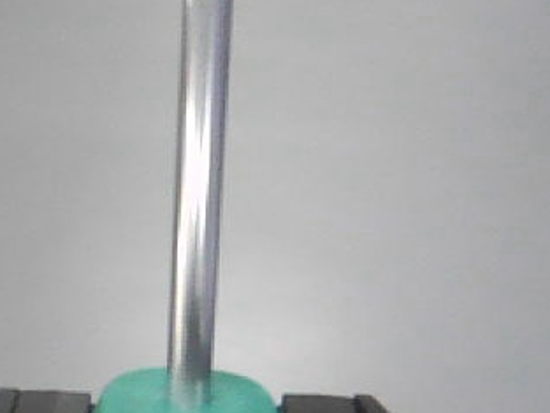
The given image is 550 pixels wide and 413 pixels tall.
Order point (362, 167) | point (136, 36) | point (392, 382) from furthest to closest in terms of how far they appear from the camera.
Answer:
point (136, 36), point (362, 167), point (392, 382)

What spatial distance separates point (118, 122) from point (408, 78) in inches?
24.28

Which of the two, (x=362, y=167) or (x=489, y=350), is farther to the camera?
(x=362, y=167)

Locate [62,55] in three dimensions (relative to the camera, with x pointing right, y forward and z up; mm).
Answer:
(-471, 1905, 337)

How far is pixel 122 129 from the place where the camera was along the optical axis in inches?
68.46

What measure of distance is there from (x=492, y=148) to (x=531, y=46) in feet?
1.180

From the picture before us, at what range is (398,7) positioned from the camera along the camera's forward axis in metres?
2.056

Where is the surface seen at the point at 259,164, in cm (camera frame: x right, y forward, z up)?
(-3.1, 167.8, 8.2)

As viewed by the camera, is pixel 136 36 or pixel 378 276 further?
pixel 136 36

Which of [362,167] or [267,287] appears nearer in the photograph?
[267,287]

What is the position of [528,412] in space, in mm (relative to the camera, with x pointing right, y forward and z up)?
(372, 1332, -306)

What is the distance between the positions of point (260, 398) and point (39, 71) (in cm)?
184.8

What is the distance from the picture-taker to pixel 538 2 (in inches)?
82.30

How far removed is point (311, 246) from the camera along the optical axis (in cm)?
154.0

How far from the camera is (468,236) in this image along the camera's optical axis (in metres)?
1.572

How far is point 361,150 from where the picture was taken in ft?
5.628

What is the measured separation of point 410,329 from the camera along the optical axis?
4.676 ft

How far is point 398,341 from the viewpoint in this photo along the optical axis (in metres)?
1.408

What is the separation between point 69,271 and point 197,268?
1.417m

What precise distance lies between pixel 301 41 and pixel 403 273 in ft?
2.234

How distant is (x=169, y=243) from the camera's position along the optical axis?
60.55 inches

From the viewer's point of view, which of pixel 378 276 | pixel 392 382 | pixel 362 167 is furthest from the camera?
pixel 362 167

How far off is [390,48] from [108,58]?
0.620m
